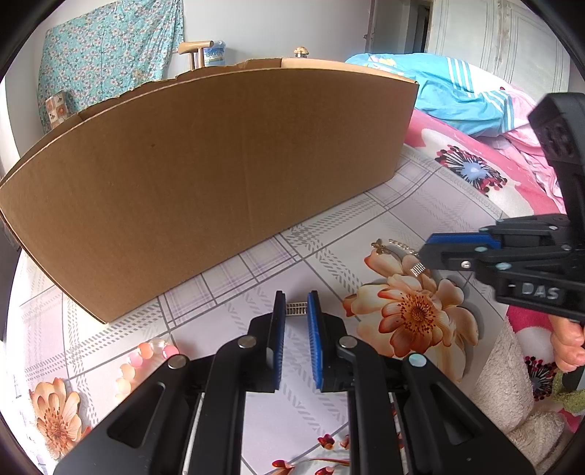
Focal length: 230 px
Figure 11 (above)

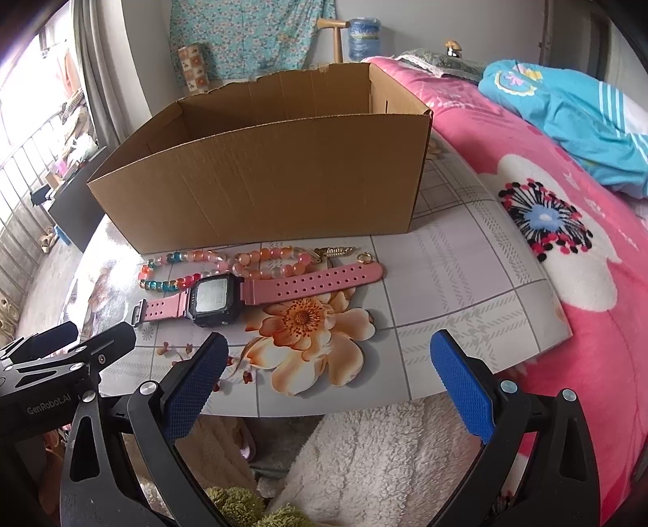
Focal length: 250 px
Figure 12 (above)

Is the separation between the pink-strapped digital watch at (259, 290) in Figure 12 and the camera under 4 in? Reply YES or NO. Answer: NO
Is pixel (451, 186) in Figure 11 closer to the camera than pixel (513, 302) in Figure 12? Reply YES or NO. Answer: NO
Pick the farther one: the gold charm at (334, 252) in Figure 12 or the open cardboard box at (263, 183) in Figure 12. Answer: gold charm
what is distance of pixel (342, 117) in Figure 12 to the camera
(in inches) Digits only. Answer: 5.0
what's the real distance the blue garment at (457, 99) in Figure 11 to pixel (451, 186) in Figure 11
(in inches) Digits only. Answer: 18.7
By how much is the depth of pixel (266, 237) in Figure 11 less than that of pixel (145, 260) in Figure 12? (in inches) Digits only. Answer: 2.8
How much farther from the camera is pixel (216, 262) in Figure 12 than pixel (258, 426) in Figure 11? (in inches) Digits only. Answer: 5.1
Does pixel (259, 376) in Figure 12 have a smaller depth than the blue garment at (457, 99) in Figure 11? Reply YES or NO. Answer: YES
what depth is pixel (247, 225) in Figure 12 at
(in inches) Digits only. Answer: 8.1
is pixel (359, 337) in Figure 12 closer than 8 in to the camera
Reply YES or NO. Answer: YES
